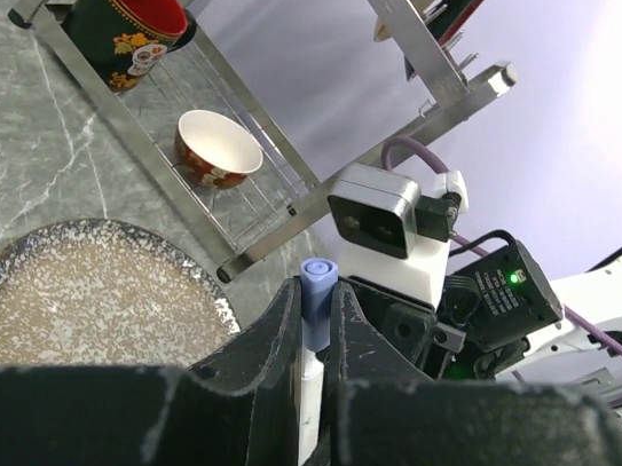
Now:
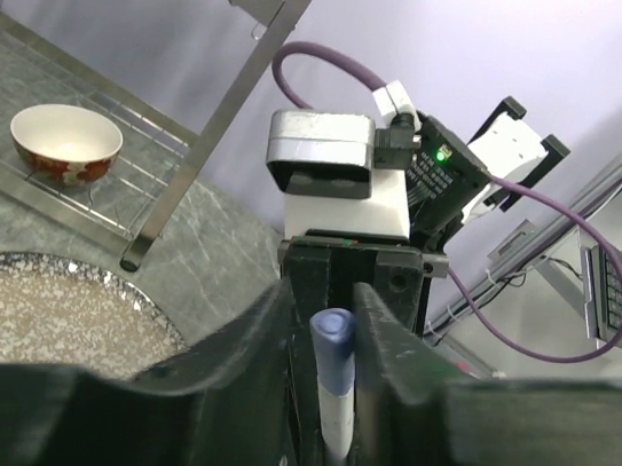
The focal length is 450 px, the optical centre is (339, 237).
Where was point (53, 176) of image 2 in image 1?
[193, 174]
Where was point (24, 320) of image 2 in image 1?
[129, 293]
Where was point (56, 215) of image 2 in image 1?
[182, 208]
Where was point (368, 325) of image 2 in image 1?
on the gripper
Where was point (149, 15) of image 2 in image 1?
[313, 63]
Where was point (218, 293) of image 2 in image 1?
hidden
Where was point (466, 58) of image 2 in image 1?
[594, 192]
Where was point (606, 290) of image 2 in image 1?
out of view
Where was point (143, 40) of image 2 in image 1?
[299, 82]
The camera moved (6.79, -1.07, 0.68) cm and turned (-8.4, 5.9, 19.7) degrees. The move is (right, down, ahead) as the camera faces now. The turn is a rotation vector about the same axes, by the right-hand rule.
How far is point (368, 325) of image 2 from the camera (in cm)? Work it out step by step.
Match in image 1: it moves with the camera, so can't triangulate
Depth ~ 10.2 cm
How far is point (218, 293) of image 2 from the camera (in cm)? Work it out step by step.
Match in image 1: hidden, so can't triangulate
Depth ~ 62.8 cm
